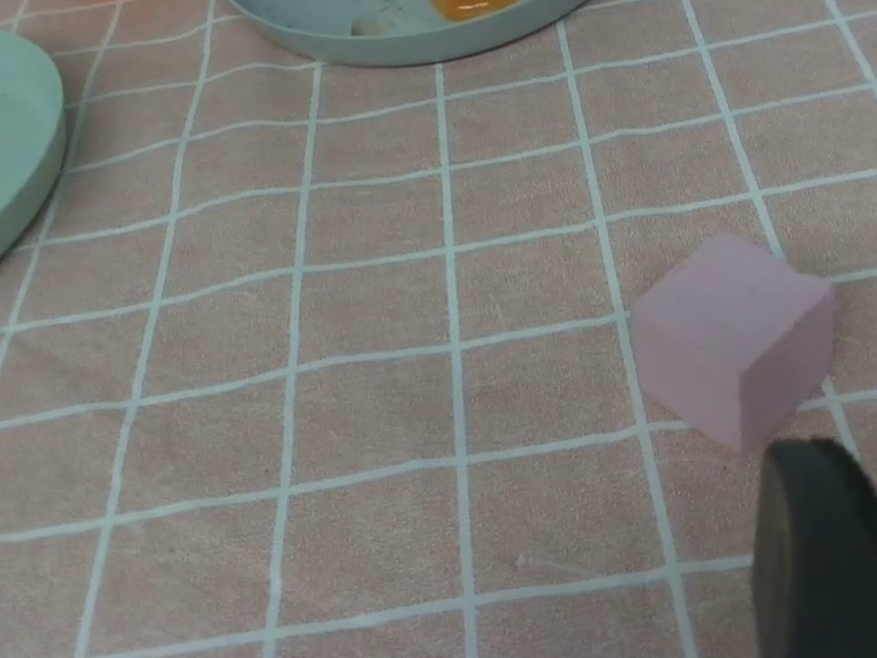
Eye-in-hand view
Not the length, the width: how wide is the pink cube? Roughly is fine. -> 49 millimetres
